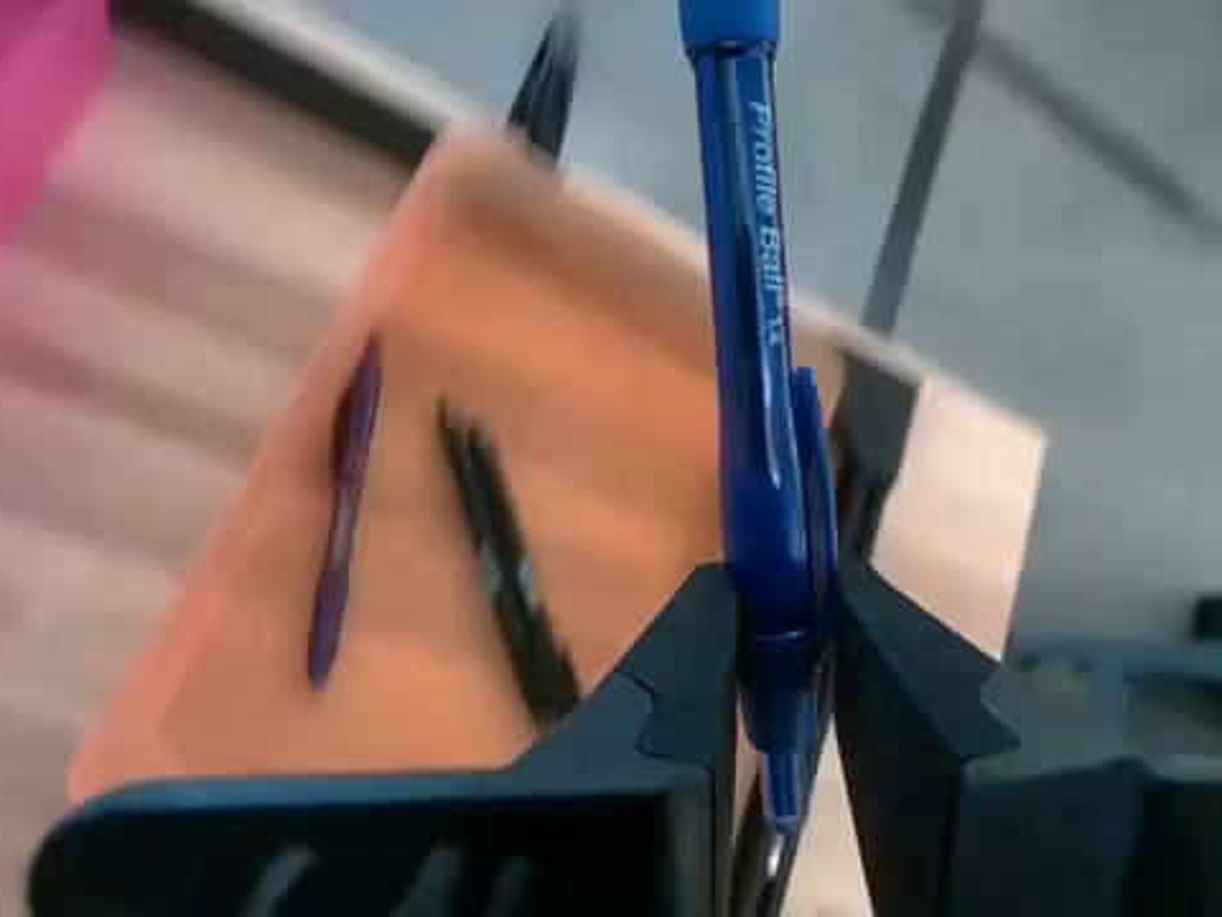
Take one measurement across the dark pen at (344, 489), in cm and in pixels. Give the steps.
Real size: about 13.7 cm
Endpoints: (313, 686), (368, 341)
Apparent size = sqrt((368 - 313)^2 + (686 - 341)^2) = 349 px
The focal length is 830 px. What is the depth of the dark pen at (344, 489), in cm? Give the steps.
Depth = focal length * real size / apparent size = 830 * 13.7 / 349 = 32.6 cm
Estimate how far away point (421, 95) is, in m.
0.35
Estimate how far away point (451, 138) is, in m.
0.31
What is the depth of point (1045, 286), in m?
1.87
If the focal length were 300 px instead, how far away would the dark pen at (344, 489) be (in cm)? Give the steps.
Depth = focal length * real size / apparent size = 300 * 13.7 / 349 = 11.8 cm
